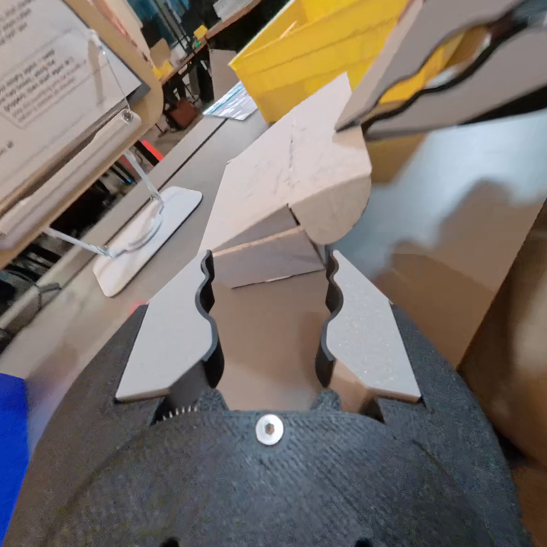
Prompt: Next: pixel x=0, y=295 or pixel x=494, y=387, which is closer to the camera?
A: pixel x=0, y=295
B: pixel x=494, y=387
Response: B

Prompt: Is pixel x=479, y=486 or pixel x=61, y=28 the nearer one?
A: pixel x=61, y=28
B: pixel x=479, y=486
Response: B

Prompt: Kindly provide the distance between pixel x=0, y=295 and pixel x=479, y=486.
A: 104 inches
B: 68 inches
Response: A

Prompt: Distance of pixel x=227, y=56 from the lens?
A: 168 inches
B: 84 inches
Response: B

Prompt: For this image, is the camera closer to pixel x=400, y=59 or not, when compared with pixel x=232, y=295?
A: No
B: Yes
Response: B

